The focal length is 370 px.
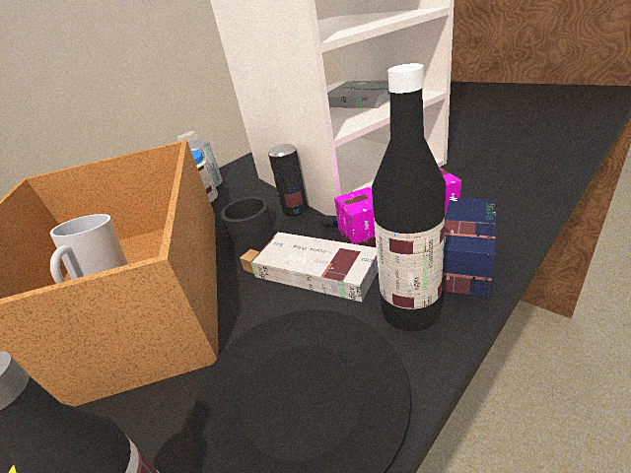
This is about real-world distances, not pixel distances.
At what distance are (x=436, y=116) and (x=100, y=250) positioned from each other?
669 mm

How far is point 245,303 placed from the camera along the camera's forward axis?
551mm

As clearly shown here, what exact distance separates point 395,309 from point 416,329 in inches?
1.54

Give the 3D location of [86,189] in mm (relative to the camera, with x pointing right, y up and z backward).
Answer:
(-435, 89, -695)

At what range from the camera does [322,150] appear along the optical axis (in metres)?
0.624

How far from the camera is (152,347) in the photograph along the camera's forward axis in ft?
1.407

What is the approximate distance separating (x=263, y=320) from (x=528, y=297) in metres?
1.487

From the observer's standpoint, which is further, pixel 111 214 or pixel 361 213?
pixel 111 214

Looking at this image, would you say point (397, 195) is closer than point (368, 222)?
Yes

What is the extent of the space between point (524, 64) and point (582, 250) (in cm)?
70.1

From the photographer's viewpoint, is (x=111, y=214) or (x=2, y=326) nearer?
(x=2, y=326)

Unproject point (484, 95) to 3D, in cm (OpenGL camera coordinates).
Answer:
(53.6, 44.9, -116.2)

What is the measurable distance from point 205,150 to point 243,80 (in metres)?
0.194

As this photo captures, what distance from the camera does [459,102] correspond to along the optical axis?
3.735 feet

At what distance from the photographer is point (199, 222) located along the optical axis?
0.600m

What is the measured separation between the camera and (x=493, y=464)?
44.69 inches

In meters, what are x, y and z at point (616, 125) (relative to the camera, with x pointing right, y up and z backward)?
(0.687, 0.253, -0.837)

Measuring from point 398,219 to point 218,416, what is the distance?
0.934ft

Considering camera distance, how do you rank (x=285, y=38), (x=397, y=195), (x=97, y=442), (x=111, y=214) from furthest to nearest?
(x=111, y=214) → (x=285, y=38) → (x=397, y=195) → (x=97, y=442)

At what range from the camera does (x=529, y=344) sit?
1.453 m

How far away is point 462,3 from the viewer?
47.11 inches

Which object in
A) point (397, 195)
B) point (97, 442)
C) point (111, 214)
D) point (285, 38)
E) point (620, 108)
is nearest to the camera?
point (97, 442)

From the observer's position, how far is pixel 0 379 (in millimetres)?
195
